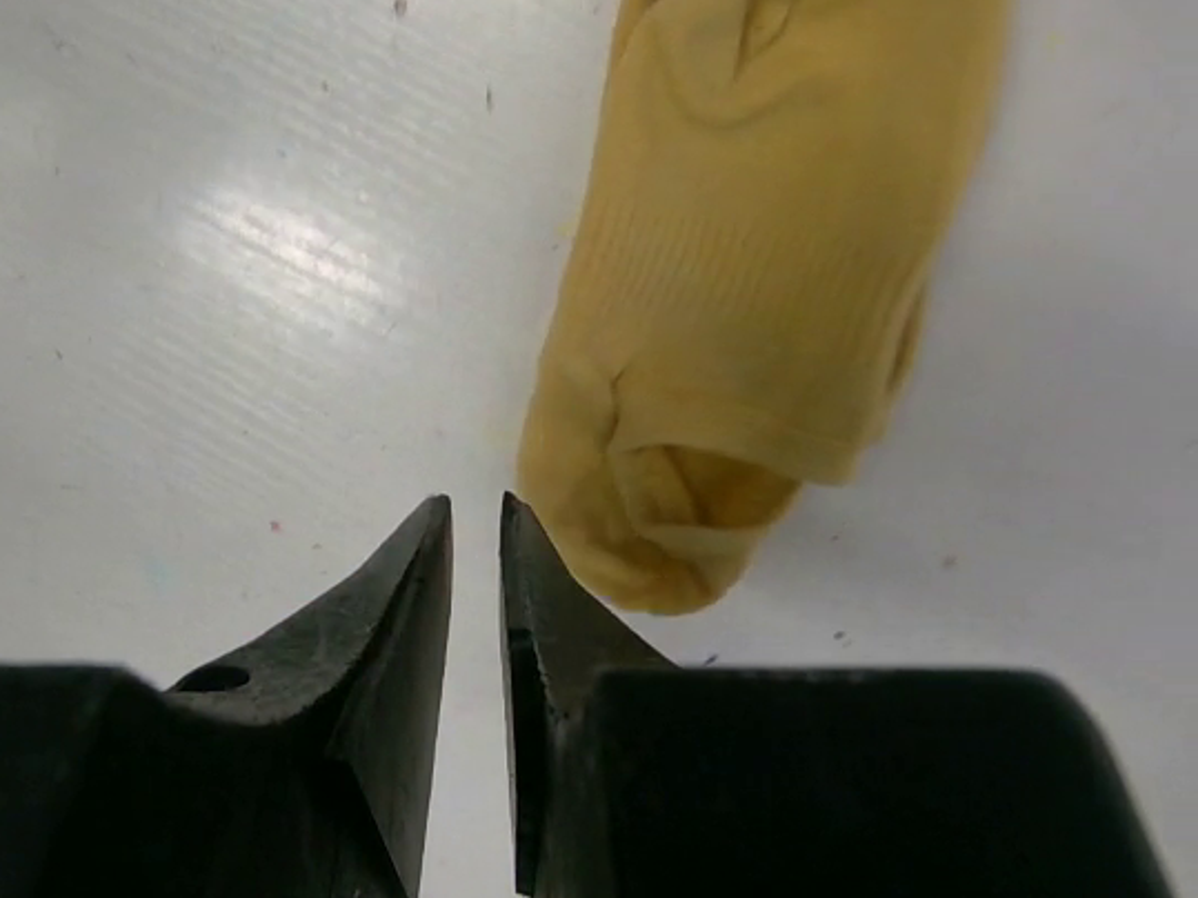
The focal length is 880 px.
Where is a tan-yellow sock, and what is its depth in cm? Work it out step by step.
Position in the image: (810, 30)
Edges: (586, 195), (927, 272)
Size in the image = √((927 − 586)² + (272 − 195)²) = 350 px
Real size ≈ 7.2 cm
Depth = focal length × real size / size in the image = 880 × 7.2 / 350 = 18.1 cm
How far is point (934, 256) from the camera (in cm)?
18.3
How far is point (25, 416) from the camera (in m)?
0.22
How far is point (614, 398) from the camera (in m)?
0.19
